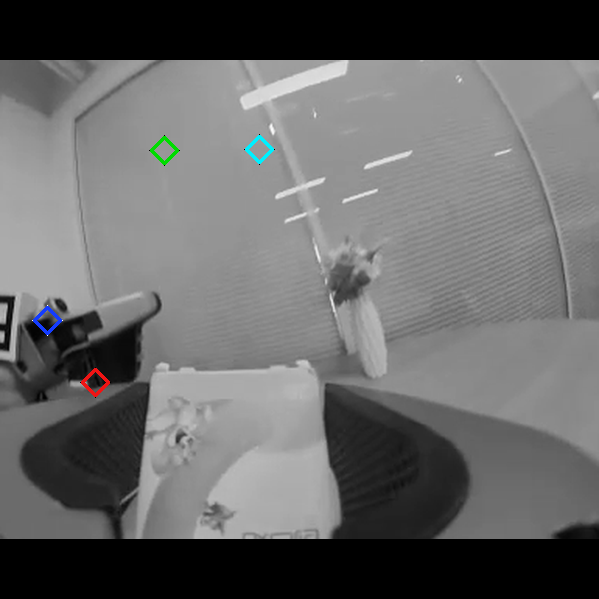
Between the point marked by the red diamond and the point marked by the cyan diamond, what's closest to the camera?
The point marked by the red diamond
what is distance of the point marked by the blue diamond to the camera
130 millimetres
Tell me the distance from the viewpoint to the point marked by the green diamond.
784 millimetres
